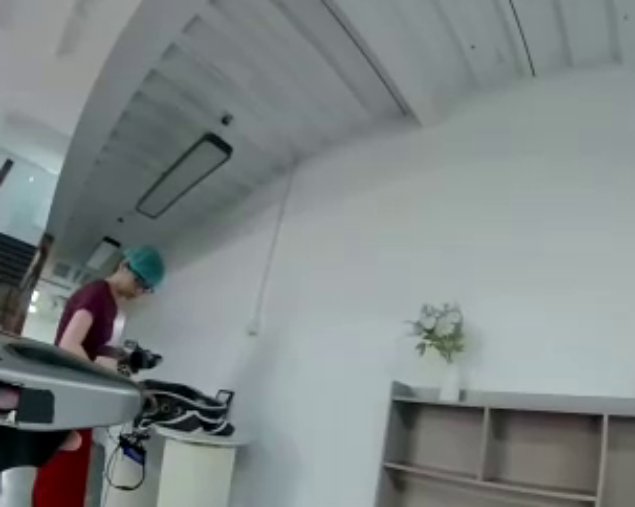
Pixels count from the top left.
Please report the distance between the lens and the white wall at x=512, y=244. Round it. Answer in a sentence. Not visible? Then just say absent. The estimated depth of the white wall at x=512, y=244 from the camera is 1.1 m.
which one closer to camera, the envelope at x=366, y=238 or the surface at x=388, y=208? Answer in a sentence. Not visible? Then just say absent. absent
